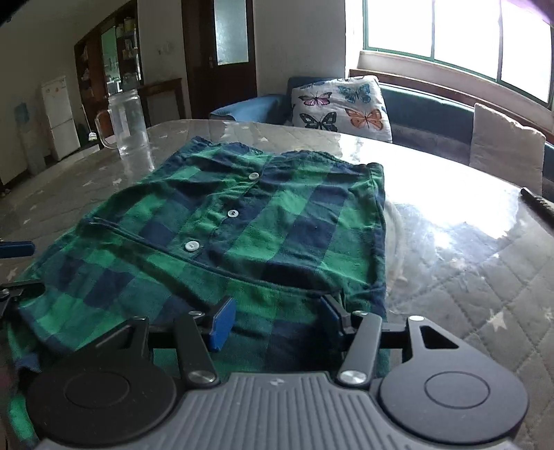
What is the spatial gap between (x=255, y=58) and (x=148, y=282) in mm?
2300

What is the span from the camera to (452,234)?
0.25 meters

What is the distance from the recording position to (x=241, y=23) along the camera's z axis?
76.46 inches

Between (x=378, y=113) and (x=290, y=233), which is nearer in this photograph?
(x=290, y=233)

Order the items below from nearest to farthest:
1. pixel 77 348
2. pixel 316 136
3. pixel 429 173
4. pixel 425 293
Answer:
pixel 77 348 < pixel 425 293 < pixel 429 173 < pixel 316 136

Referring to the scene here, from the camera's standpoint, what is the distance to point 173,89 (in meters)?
2.35

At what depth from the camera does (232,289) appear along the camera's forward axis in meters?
0.19

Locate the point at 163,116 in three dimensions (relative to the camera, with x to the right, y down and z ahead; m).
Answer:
(-1.383, -1.509, 2.682)

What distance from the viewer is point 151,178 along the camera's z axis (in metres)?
0.34

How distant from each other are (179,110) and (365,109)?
2115 millimetres

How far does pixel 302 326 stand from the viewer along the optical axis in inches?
6.37

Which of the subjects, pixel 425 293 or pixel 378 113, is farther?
pixel 378 113

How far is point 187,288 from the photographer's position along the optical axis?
185 mm

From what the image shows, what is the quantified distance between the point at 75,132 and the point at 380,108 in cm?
477.8

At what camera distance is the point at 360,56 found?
1897 millimetres

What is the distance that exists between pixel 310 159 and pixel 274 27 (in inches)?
79.45

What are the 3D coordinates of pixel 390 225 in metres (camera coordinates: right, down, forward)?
(0.123, -0.017, 0.260)

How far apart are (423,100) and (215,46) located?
215.2 cm

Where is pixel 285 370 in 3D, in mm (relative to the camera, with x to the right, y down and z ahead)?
(5, 77, 140)

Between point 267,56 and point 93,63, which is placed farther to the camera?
point 93,63

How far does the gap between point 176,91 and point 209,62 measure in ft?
1.61

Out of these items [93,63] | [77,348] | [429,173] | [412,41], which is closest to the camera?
[77,348]

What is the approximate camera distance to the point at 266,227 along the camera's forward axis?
10.27 inches
